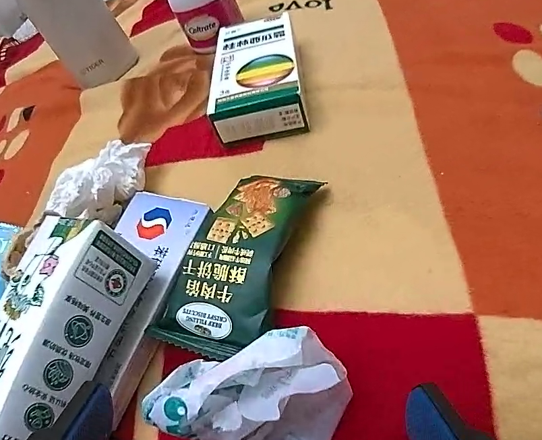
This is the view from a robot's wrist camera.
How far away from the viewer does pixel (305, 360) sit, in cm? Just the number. 10.8
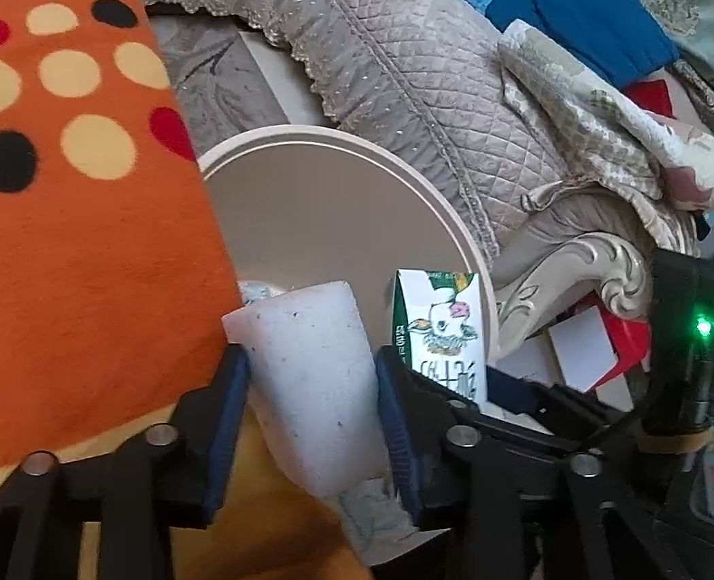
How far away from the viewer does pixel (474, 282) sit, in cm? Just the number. 21.9
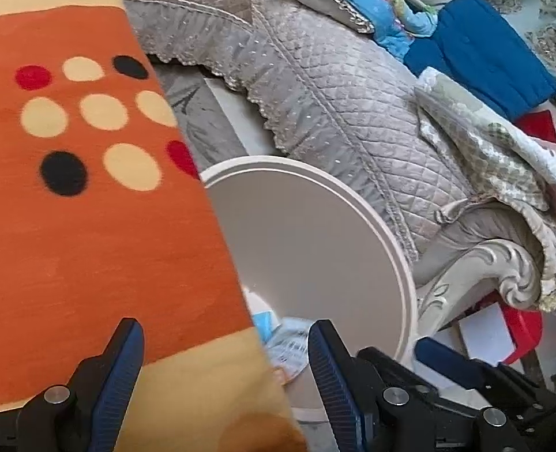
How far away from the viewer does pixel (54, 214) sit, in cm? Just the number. 15.6
